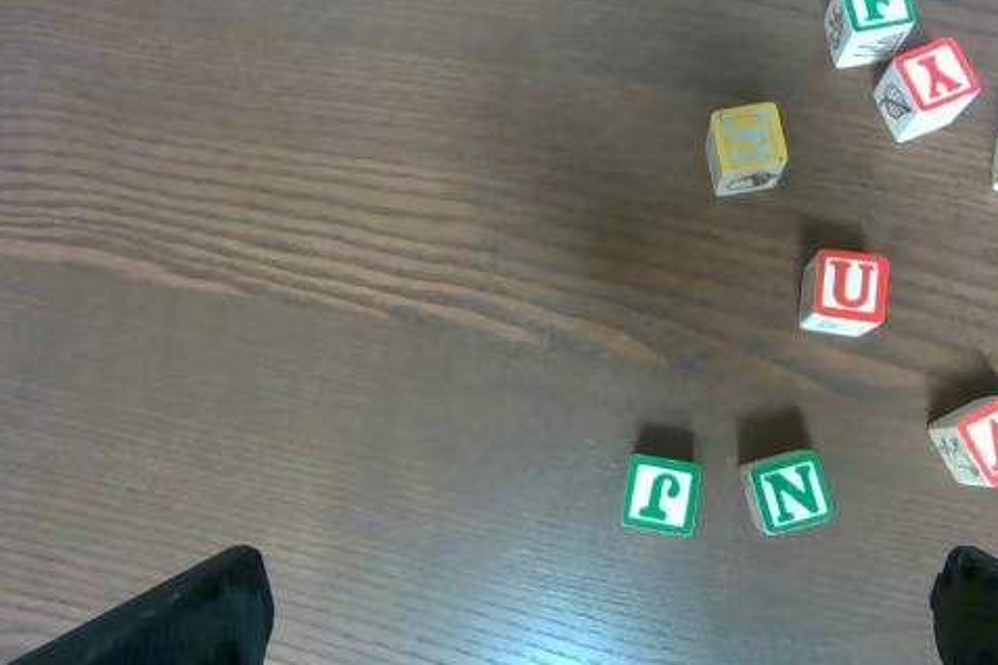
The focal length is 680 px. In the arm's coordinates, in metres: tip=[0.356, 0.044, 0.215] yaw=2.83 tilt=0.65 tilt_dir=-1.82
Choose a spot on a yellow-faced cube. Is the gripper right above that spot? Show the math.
Yellow-faced cube: pixel (745, 139)
Spot straight below the gripper: (615, 513)
Gap right in the picture ≈ 0.060 m
Gap up in the picture ≈ 0.169 m
Picture right, in the arm's axes = (cos(yaw), sin(yaw)) = (cos(2.83), sin(2.83)) = (-0.952, 0.307)
Picture up, in the arm's axes = (-sin(yaw), cos(yaw)) = (-0.307, -0.952)
Move = gap right · picture right + gap up · picture up = 0.060 · (-0.952, 0.307) + 0.169 · (-0.307, -0.952) = (-0.109, -0.142) m
Target = tip + move = (0.356, 0.044) + (-0.109, -0.142) = (0.247, -0.098) m
Length of the move = √((-0.109)² + (-0.142)²) = 0.179 m
Lined up (within 0.02 m)? 0.179 ≥ 0.02, so no
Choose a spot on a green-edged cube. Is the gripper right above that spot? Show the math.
Green-edged cube: pixel (662, 494)
Spot straight below the gripper: (615, 513)
Gap right in the picture ≈ 0.020 m
Gap up in the picture ≈ 0.010 m
Picture right, in the arm's axes = (cos(yaw), sin(yaw)) = (cos(2.83), sin(2.83)) = (-0.952, 0.307)
Picture up, in the arm's axes = (-sin(yaw), cos(yaw)) = (-0.307, -0.952)
Move = gap right · picture right + gap up · picture up = 0.020 · (-0.952, 0.307) + 0.010 · (-0.307, -0.952) = (-0.022, -0.003) m
Target = tip + move = (0.356, 0.044) + (-0.022, -0.003) = (0.334, 0.041) m
Length of the move = √((-0.022)² + (-0.003)²) = 0.022 m
Lined up (within 0.02 m)? 0.022 ≥ 0.02, so no
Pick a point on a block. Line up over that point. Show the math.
Block: pixel (871, 9)
Spot straight below the gripper: (615, 513)
Gap right in the picture ≈ 0.122 m
Gap up in the picture ≈ 0.234 m
Picture right, in the arm's axes = (cos(yaw), sin(yaw)) = (cos(2.83), sin(2.83)) = (-0.952, 0.307)
Picture up, in the arm's axes = (-sin(yaw), cos(yaw)) = (-0.307, -0.952)
Move = gap right · picture right + gap up · picture up = 0.122 · (-0.952, 0.307) + 0.234 · (-0.307, -0.952) = (-0.188, -0.185) m
Target = tip + move = (0.356, 0.044) + (-0.188, -0.185) = (0.168, -0.141) m
Length of the move = √((-0.188)² + (-0.185)²) = 0.264 m
Lined up before the move (within 0.02 m)? 0.264 ≥ 0.02, so no
